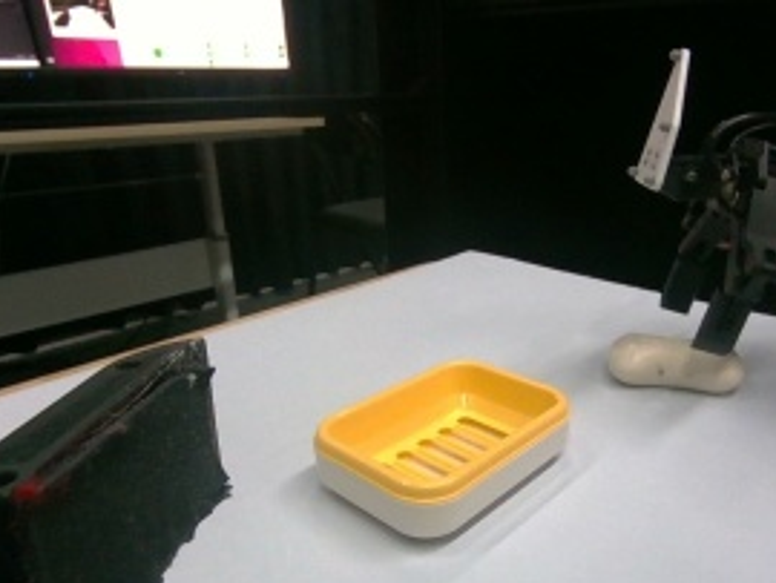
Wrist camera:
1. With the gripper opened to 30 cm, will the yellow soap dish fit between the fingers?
yes
